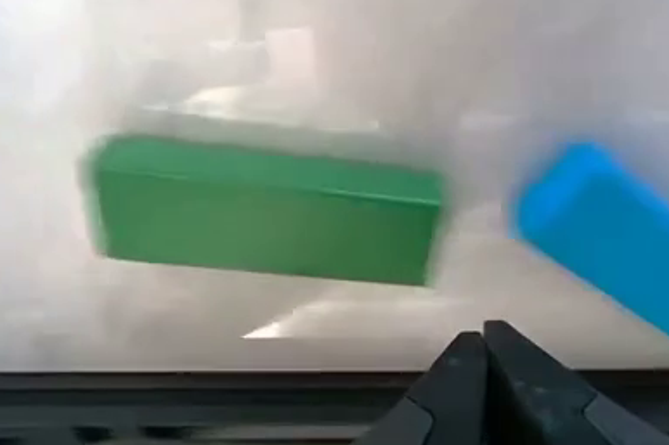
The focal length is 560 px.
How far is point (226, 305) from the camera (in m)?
0.151
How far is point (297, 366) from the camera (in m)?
0.167
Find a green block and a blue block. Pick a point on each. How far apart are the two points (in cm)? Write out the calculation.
Green block: pixel (208, 205), depth ≈ 11.4 cm
Blue block: pixel (595, 219), depth ≈ 12.6 cm
Difference across the image ≈ 8.2 cm
Depth difference = 12.6 - 11.4 = 1.2 cm
Distance = √(difference across the image² + depth difference²) = √(8.2² + 1.2²) = 8.3 cm
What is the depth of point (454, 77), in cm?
11.6
